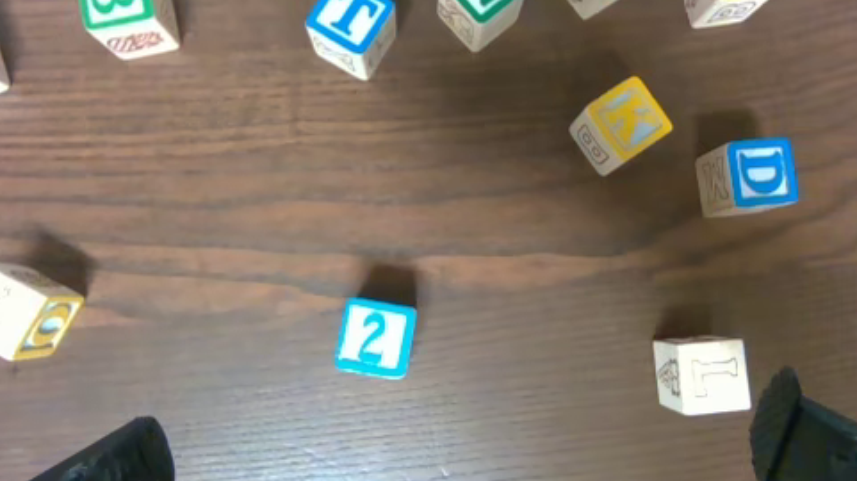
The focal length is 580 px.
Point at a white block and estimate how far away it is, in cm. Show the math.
Location: (699, 364)
Endpoints: (657, 379), (744, 372)
Span in the image = √((744 - 657)² + (379 - 372)²) = 87 px
Real span ≈ 3.7 cm
Depth = focal length × real span / span in the image = 580 × 3.7 / 87 = 24.7 cm
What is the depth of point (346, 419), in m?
0.268
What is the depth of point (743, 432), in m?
0.279
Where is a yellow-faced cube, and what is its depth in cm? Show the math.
Location: (620, 125)
Endpoints: (583, 149), (654, 101)
Span in the image = √((654 - 583)² + (149 - 101)²) = 86 px
Real span ≈ 3.8 cm
Depth = focal length × real span / span in the image = 580 × 3.8 / 86 = 25.6 cm
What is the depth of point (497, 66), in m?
0.291
